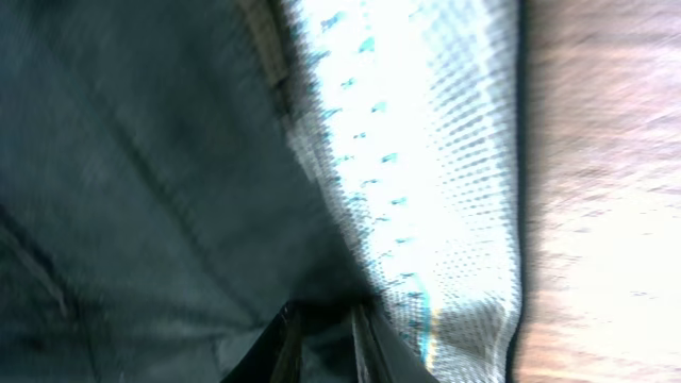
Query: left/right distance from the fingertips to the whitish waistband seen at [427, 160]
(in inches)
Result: Right: 0.9 in
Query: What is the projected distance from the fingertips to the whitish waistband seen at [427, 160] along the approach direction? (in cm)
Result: About 0.8 cm
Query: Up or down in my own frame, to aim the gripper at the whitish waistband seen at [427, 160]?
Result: Up
